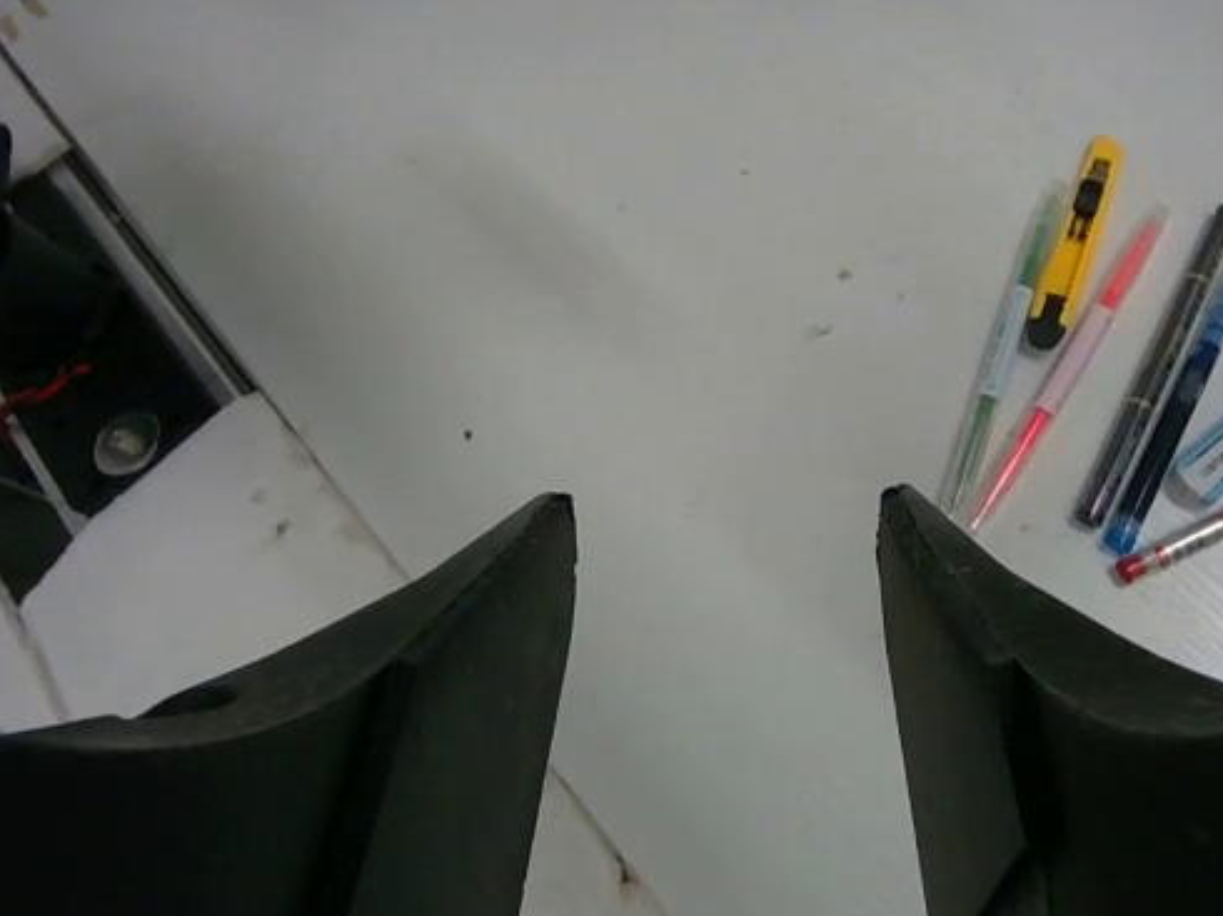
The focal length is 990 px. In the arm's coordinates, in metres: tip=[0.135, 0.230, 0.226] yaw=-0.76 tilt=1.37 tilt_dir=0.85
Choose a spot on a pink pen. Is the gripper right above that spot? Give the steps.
Pink pen: pixel (1091, 330)
Spot straight below the gripper: (853, 725)
Gap right in the picture ≈ 0.098 m
Gap up in the picture ≈ 0.135 m
Picture right, in the arm's axes = (cos(yaw), sin(yaw)) = (cos(-0.76), sin(-0.76)) = (0.725, -0.689)
Picture up, in the arm's axes = (-sin(yaw), cos(yaw)) = (0.689, 0.725)
Move = gap right × picture right + gap up × picture up = 0.098 × (0.725, -0.689) + 0.135 × (0.689, 0.725) = (0.164, 0.030) m
Target = tip + move = (0.135, 0.230) + (0.164, 0.030) = (0.299, 0.260) m
Distance to move = √(0.164² + 0.030²) = 0.167 m
Lined up (within 0.02 m)? 0.167 ≥ 0.02, so no
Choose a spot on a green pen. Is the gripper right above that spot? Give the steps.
Green pen: pixel (1002, 348)
Spot straight below the gripper: (853, 725)
Gap right in the picture ≈ 0.063 m
Gap up in the picture ≈ 0.131 m
Picture right, in the arm's axes = (cos(yaw), sin(yaw)) = (cos(-0.76), sin(-0.76)) = (0.725, -0.689)
Picture up, in the arm's axes = (-sin(yaw), cos(yaw)) = (0.689, 0.725)
Move = gap right × picture right + gap up × picture up = 0.063 × (0.725, -0.689) + 0.131 × (0.689, 0.725) = (0.136, 0.052) m
Target = tip + move = (0.135, 0.230) + (0.136, 0.052) = (0.271, 0.282) m
Distance to move = √(0.136² + 0.052²) = 0.146 m
Lined up (within 0.02 m)? 0.146 ≥ 0.02, so no
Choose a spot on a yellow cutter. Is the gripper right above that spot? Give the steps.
Yellow cutter: pixel (1064, 275)
Spot straight below the gripper: (853, 725)
Gap right in the picture ≈ 0.091 m
Gap up in the picture ≈ 0.161 m
Picture right, in the arm's axes = (cos(yaw), sin(yaw)) = (cos(-0.76), sin(-0.76)) = (0.725, -0.689)
Picture up, in the arm's axes = (-sin(yaw), cos(yaw)) = (0.689, 0.725)
Move = gap right × picture right + gap up × picture up = 0.091 × (0.725, -0.689) + 0.161 × (0.689, 0.725) = (0.177, 0.054) m
Target = tip + move = (0.135, 0.230) + (0.177, 0.054) = (0.312, 0.284) m
Distance to move = √(0.177² + 0.054²) = 0.185 m
Lined up (within 0.02 m)? 0.185 ≥ 0.02, so no
